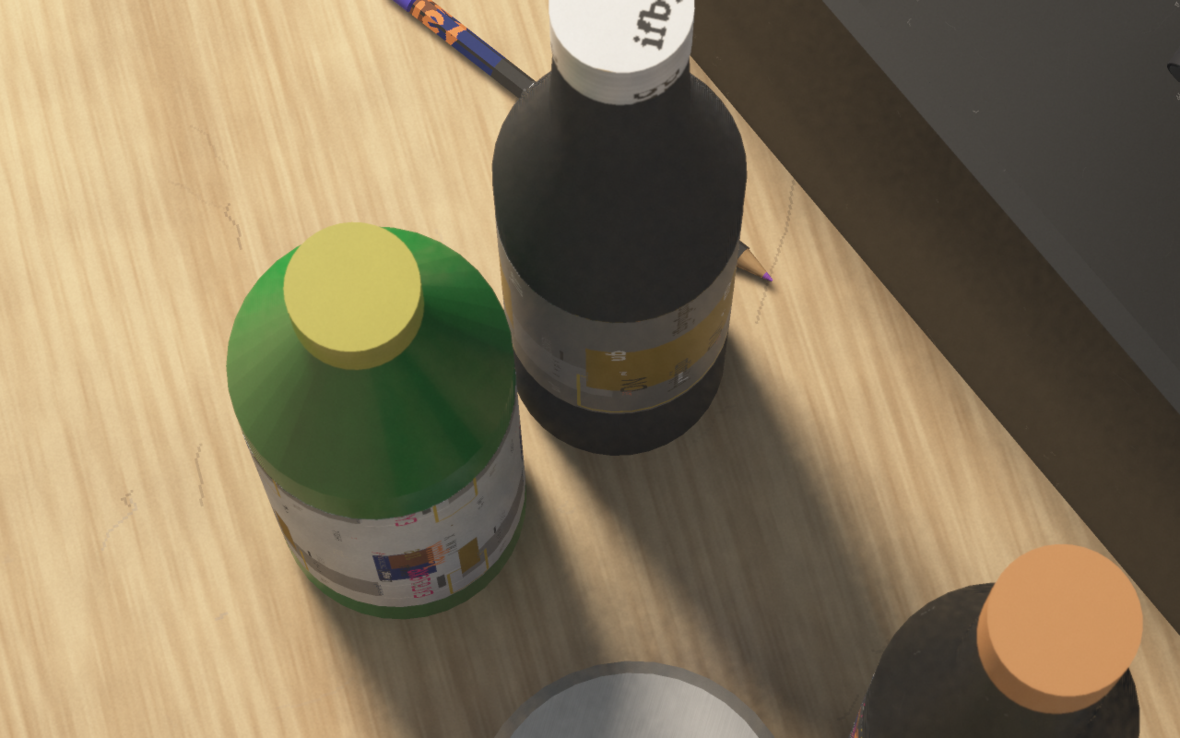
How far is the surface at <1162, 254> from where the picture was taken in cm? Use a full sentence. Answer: Along the camera's viewing axis, the surface at <1162, 254> is 85.4 cm out.
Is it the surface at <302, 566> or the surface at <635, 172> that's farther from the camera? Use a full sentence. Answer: In this photo, of the surface at <302, 566> and the surface at <635, 172>, the more distant one is the surface at <302, 566>.
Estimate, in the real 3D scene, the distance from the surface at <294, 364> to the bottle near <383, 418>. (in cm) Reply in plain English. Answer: Straight-line distance, the surface at <294, 364> to the bottle near <383, 418>: 2.3 cm.
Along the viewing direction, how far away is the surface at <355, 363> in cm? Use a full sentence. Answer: Relative to the camera, the surface at <355, 363> sits at a depth of 67.2 cm.
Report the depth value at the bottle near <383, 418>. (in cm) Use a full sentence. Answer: The distance between the camera and the bottle near <383, 418> comes out to 69.3 cm.
